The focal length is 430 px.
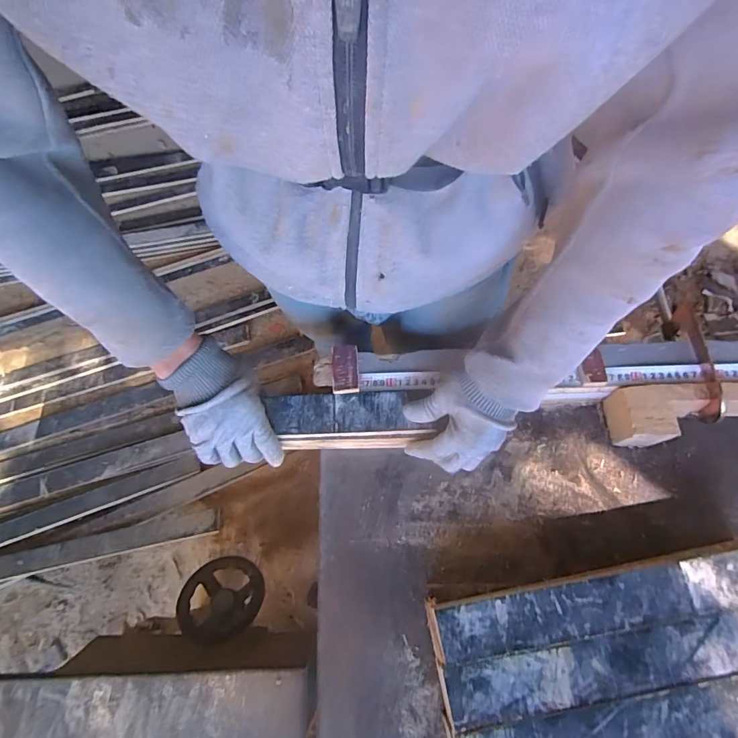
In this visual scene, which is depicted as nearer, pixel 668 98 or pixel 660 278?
pixel 668 98

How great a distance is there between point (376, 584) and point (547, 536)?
0.21 meters

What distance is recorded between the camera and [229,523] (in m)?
1.14

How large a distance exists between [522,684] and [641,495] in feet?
0.89

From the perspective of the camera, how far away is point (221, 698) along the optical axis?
0.46 m

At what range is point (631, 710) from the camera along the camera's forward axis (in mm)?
392

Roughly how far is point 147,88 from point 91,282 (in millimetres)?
240

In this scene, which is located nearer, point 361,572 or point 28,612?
point 361,572

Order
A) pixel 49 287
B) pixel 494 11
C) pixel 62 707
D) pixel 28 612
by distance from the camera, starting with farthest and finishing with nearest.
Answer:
pixel 28 612 → pixel 62 707 → pixel 49 287 → pixel 494 11

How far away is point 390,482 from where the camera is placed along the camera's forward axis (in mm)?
541

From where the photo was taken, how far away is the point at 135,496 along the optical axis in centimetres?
123.6

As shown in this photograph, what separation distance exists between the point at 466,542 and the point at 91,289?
47.2 cm

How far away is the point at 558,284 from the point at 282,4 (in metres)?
0.29

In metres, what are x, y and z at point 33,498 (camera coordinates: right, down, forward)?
(-0.972, 0.376, 1.248)

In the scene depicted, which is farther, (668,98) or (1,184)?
(1,184)

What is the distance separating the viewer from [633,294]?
342 millimetres

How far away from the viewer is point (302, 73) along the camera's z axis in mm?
168

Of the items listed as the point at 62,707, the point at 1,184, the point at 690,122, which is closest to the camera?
the point at 690,122

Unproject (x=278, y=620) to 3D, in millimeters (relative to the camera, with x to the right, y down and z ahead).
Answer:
(-195, 543, 929)

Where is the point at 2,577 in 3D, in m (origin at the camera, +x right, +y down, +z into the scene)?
(-0.959, 0.546, 1.125)

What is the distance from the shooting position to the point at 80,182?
14.25 inches

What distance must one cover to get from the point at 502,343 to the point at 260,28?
0.32 metres

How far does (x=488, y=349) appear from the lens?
425 mm
